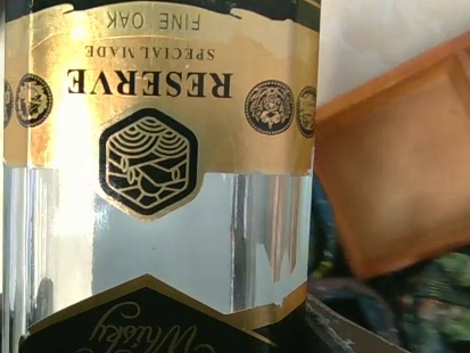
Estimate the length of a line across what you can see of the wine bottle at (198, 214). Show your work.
True size ≈ 5.9 cm
Edge pixels: (5, 214), (308, 214)
Size in the image = 308 - 5 = 303 px
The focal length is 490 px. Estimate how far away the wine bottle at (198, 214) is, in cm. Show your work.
Depth = focal length * true size / size in the image = 490 * 5.9 / 303 = 9.5 cm
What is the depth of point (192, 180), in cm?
8.9
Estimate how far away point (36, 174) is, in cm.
9.0
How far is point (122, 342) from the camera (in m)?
0.089
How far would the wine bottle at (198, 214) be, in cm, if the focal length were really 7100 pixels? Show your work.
Depth = focal length * true size / size in the image = 7100 * 5.9 / 303 = 138.3 cm
